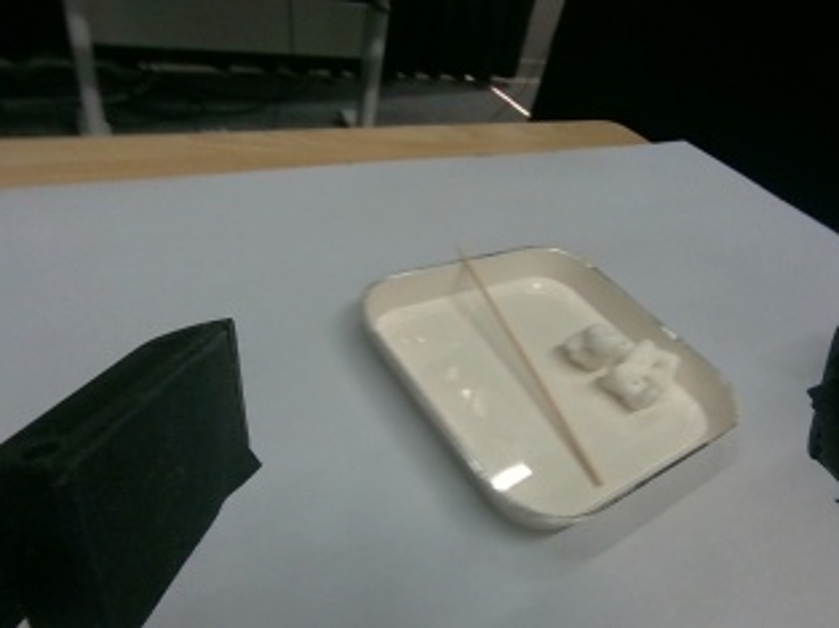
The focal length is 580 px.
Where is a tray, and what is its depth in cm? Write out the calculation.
Position in the image: (439, 335)
Edge pixels: (475, 260), (639, 485)
Apparent size = √((639 − 475)² + (485 − 260)²) = 278 px
Real size ≈ 14.4 cm
Depth = focal length × real size ÷ apparent size = 580 × 14.4 ÷ 278 = 30.0 cm
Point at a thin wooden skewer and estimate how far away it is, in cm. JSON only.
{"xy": [490, 300], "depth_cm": 31.8}
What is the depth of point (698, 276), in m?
0.405
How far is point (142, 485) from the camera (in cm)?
6.4
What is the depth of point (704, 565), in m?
0.227
